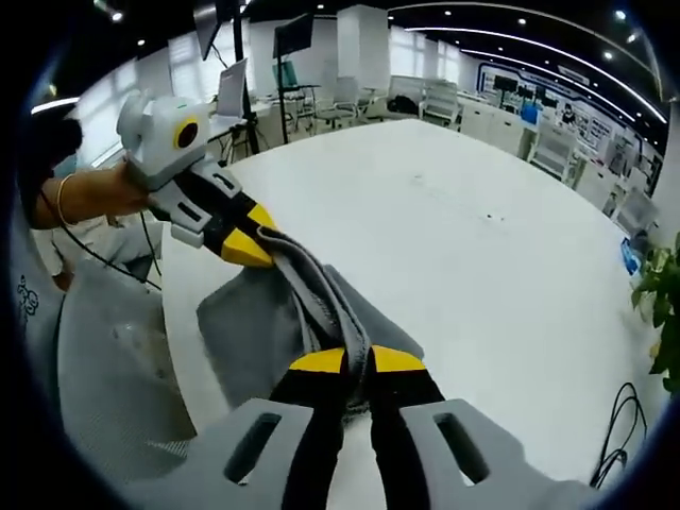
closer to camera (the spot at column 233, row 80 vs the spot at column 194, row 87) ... The spot at column 233, row 80.
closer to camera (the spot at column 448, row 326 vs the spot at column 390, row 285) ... The spot at column 448, row 326.
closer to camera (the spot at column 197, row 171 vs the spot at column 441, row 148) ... The spot at column 197, row 171.
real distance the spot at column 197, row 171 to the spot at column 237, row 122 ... 63.4 centimeters.
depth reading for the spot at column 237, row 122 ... 62.7 centimeters.
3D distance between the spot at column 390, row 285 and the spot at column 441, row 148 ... 61.8 centimeters.
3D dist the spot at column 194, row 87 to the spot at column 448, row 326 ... 496.6 centimeters.
